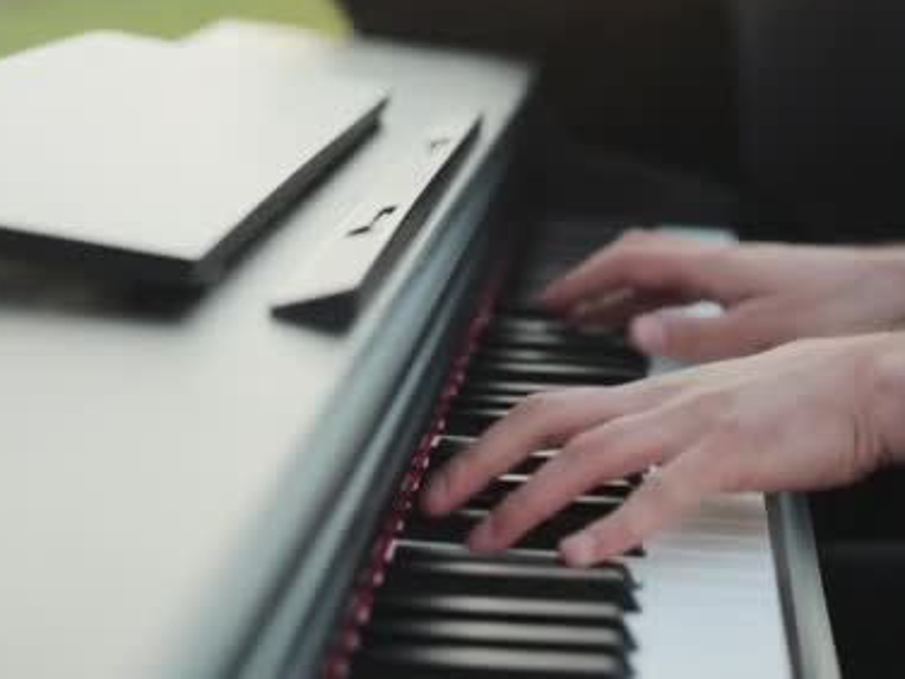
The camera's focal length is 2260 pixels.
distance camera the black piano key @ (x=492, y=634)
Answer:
77.0 cm
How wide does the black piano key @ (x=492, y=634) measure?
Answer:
0.8 cm
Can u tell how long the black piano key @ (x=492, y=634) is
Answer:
9.0 cm
